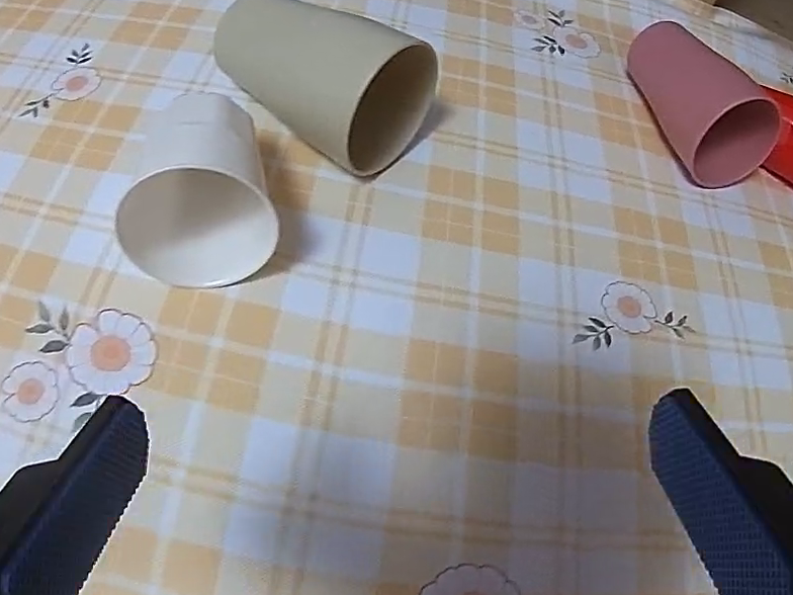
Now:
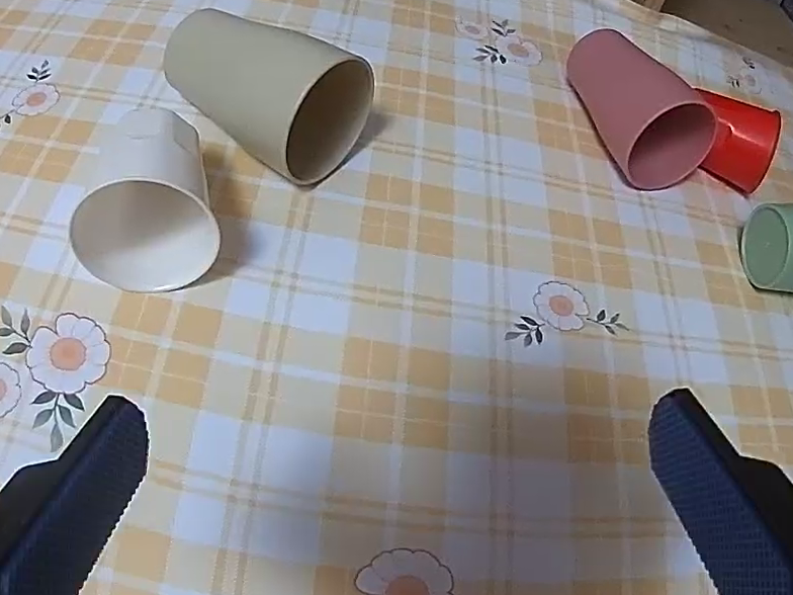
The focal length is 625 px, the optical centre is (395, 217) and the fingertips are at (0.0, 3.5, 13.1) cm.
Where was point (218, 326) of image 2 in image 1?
[274, 325]
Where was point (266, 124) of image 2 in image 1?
[325, 111]
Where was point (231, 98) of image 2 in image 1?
[287, 83]
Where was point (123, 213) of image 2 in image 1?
[173, 202]
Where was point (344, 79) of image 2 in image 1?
[410, 64]
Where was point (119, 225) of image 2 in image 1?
[169, 215]
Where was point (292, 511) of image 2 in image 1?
[352, 524]
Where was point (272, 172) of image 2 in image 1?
[330, 162]
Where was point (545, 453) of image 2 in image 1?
[612, 462]
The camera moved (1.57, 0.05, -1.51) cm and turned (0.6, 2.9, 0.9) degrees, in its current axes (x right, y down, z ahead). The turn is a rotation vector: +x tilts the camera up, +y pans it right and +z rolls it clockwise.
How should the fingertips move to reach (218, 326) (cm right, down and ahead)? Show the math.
Same point in image 1: (274, 325)
Lens distortion: too large to triangulate
Depth by eye: about 26.6 cm
Right of the camera: about -7.8 cm
Down from the camera: about 4.8 cm
From the fingertips = (right, down, depth) - fingertips = (-7.8, 4.8, 26.6) - (0.0, 3.5, 13.1) = (-7.8, 1.3, 13.5) cm
Would the fingertips close on that exact spot? no
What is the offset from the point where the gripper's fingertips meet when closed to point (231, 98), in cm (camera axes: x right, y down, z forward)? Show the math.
Same point in image 1: (287, 83)
Lens distortion: too large to triangulate
Depth by eye: about 29.8 cm
Right of the camera: about -8.1 cm
Down from the camera: about -5.9 cm
From the fingertips = (right, down, depth) - fingertips = (-8.1, -5.9, 29.8) - (0.0, 3.5, 13.1) = (-8.1, -9.4, 16.7) cm
Would the fingertips close on that exact spot? no
